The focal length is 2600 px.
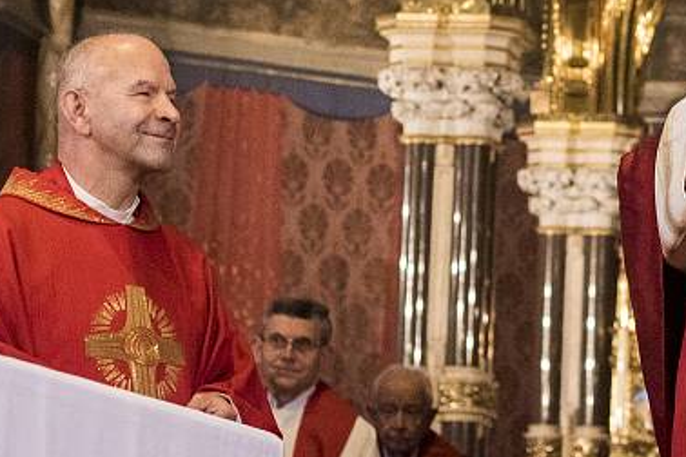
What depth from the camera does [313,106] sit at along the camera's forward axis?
16.6 meters

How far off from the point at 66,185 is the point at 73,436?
73.4 inches

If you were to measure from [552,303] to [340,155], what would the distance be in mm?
1941

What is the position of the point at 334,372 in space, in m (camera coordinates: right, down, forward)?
(-0.05, 0.92, 16.66)

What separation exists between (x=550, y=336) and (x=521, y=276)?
98.5 inches

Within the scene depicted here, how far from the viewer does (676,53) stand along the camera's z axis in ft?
60.0

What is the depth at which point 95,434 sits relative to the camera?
409 cm

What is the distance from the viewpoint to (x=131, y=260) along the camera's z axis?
19.0ft

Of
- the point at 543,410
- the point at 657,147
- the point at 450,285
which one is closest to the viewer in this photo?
the point at 657,147

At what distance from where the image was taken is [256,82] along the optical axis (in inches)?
642

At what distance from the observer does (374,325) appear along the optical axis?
1670 centimetres

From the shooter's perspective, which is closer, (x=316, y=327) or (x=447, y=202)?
(x=316, y=327)

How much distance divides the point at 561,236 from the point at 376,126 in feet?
5.67

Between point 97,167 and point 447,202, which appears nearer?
point 97,167

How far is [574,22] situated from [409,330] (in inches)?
164

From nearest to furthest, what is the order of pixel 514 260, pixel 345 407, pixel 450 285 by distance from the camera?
pixel 345 407, pixel 450 285, pixel 514 260

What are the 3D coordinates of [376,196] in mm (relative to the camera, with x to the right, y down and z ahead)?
(216, -205, 16814)

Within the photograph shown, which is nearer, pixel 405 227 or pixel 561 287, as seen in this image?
pixel 405 227

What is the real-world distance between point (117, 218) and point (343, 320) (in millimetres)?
10886

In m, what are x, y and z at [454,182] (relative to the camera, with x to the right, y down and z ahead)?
(0.53, -0.22, 12.41)

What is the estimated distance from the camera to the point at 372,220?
55.2 feet

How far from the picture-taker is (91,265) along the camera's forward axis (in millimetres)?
5679

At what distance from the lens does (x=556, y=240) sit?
1578 cm
